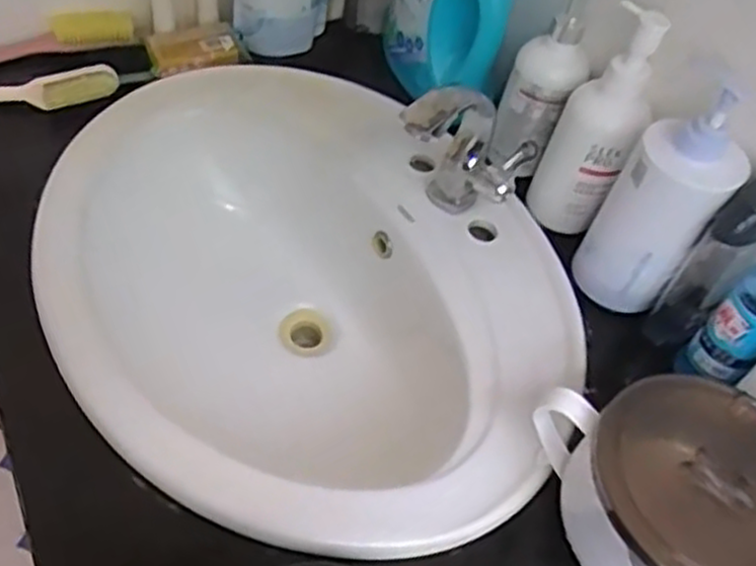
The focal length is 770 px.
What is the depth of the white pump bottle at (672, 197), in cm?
63.2
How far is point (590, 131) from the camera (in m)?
0.648
